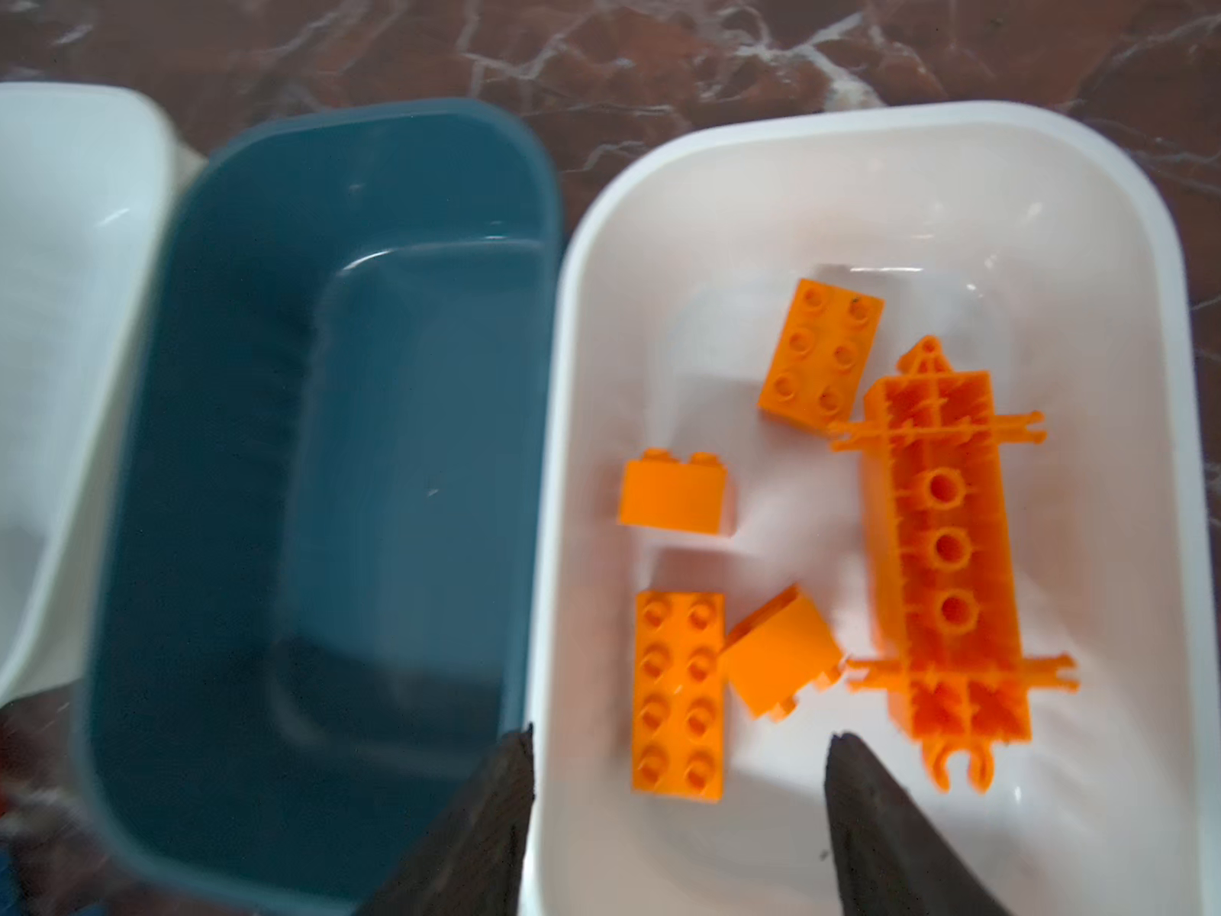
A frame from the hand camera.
direction to move the orange brick at 810,389 to reach the teal container at 302,691, left or right: left
The answer for where the orange brick at 810,389 is vertically in the image relative to the teal container at 302,691 is up.
